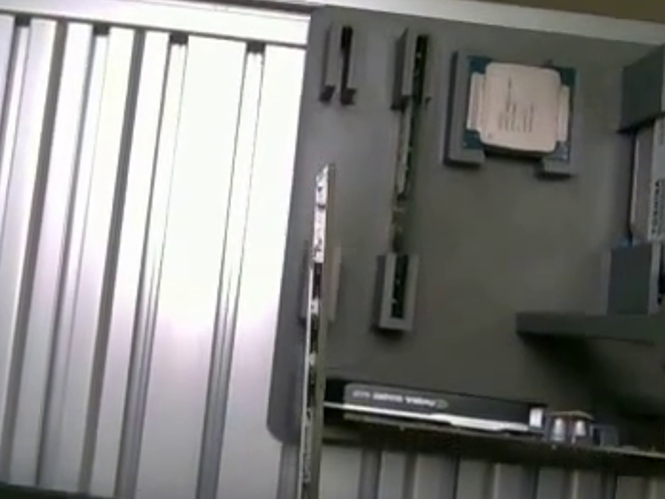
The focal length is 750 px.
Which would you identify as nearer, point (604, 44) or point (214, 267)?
point (214, 267)

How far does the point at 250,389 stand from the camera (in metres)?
0.366

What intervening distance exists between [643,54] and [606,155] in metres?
0.058

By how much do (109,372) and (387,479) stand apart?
0.147m

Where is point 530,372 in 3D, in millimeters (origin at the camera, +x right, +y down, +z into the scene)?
(96, 60, 378)

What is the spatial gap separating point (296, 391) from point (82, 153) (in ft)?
0.521

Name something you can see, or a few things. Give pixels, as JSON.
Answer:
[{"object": "ram", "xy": [317, 343]}]

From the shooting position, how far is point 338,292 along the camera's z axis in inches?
14.45

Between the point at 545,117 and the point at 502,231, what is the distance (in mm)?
59

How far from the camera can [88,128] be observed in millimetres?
368

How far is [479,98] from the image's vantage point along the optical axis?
1.228 ft

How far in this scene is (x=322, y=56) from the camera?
1.233ft

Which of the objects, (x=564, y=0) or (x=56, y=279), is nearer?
(x=56, y=279)

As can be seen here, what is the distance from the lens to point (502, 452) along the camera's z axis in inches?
15.03

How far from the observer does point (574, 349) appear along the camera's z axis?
1.251 feet

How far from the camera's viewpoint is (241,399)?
14.38 inches

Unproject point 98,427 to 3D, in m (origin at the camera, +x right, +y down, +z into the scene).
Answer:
(-0.114, 0.087, 0.354)
